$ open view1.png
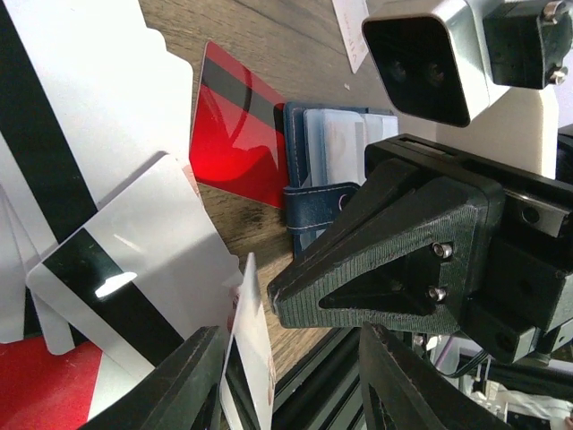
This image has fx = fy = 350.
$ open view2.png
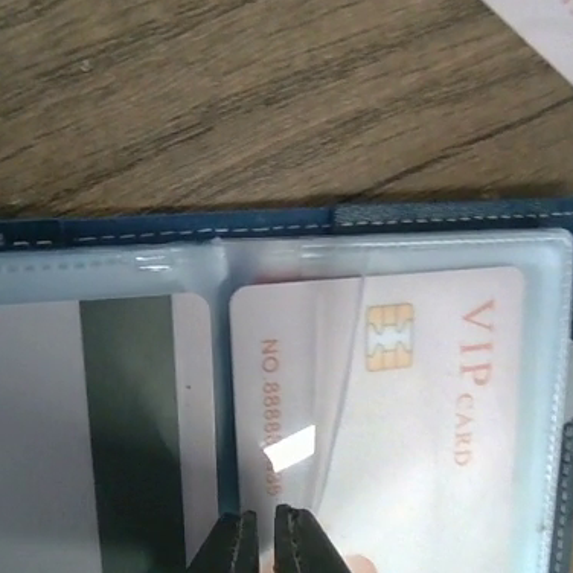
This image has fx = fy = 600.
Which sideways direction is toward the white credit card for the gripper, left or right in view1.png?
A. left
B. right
A
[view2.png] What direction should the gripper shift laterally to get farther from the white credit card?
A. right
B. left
B
